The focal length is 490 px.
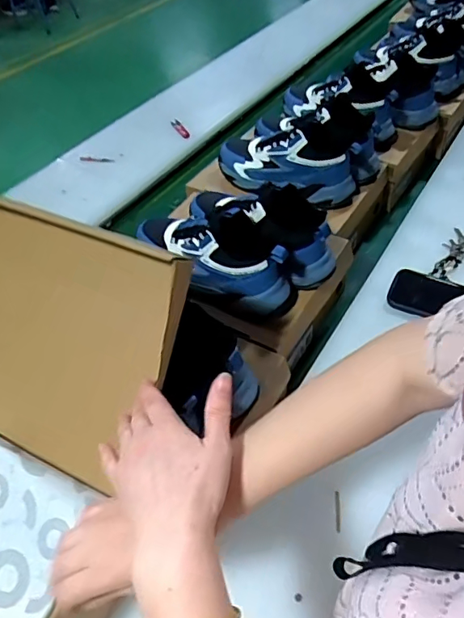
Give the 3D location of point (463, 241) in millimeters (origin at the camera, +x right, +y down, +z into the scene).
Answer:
(426, -126, 864)

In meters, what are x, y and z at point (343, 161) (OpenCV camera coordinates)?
(0.189, -0.252, 0.811)

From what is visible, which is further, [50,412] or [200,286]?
[200,286]

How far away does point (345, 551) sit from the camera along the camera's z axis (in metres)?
0.548

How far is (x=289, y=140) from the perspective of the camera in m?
0.809

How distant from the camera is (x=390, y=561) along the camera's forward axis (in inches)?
12.30

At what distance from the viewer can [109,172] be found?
1164 mm

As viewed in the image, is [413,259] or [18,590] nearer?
[18,590]

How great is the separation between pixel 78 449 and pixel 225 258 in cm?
30.1

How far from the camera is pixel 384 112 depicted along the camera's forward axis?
3.101 feet

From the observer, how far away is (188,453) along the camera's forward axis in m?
0.360

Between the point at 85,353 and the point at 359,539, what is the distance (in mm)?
382

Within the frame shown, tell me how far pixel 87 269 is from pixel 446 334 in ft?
1.282

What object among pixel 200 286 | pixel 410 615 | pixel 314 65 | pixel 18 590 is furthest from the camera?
pixel 314 65

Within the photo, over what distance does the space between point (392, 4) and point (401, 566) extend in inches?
72.26

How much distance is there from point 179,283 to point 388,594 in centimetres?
27.5

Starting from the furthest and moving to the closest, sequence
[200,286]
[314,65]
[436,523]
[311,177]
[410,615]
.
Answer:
[314,65] > [311,177] > [200,286] > [436,523] > [410,615]

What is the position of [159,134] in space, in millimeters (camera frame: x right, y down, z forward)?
(-172, -425, 1203)

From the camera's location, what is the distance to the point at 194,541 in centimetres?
31.8

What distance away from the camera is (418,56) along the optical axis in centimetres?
103.7

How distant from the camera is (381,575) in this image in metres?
0.307

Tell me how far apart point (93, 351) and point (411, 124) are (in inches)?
32.29
